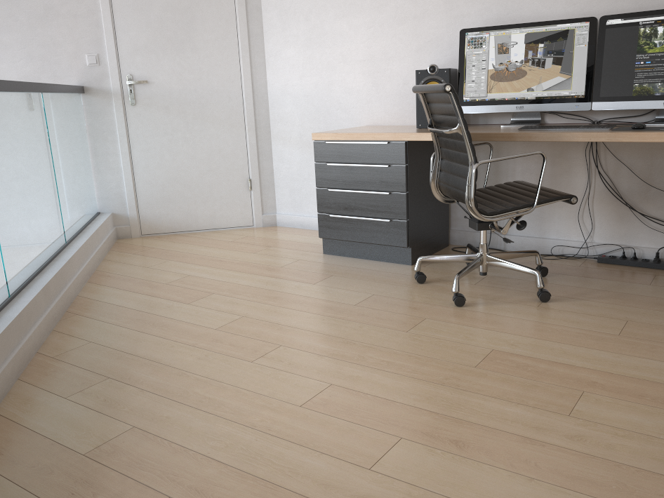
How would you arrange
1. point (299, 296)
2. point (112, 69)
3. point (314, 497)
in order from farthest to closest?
point (112, 69) > point (299, 296) > point (314, 497)

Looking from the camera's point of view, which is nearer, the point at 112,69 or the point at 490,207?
the point at 490,207

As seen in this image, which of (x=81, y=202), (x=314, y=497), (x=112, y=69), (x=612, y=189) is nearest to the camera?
(x=314, y=497)

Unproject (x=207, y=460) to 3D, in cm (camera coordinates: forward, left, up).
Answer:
(174, 35, -59)

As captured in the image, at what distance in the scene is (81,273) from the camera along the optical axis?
3.44m

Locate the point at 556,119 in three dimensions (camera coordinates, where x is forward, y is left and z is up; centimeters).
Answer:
(343, -124, 72)

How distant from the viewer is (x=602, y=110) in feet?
10.8

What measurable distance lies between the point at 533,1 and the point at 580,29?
35 cm

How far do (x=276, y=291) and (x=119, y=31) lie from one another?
2341 mm

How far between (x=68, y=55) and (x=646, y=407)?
160 inches

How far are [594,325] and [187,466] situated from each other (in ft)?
5.63

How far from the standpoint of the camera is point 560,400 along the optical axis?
1964mm

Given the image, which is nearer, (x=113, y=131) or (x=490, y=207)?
(x=490, y=207)

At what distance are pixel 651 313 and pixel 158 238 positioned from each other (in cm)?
329

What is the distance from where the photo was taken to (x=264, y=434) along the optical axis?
186 cm

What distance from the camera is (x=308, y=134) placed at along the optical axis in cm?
443

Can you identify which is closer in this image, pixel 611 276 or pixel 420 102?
pixel 611 276

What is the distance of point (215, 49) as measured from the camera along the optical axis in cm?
443

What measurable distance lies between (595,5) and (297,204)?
2.35 m

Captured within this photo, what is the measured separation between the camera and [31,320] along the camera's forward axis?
258 cm

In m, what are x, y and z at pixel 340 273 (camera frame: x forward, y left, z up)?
(3.47, -0.05, -0.13)

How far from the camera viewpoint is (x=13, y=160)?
2.83 metres

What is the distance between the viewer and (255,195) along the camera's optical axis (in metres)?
4.71
